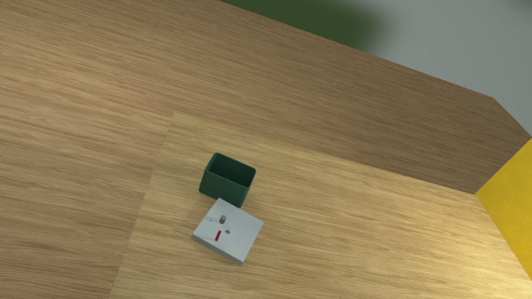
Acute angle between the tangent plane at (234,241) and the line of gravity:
90 degrees
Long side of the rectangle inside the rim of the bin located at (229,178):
5in
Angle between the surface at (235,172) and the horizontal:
90 degrees
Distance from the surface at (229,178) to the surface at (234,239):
10in
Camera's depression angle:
36 degrees
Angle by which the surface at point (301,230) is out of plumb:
90 degrees
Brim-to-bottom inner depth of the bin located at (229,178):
4in
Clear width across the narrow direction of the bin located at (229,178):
4in
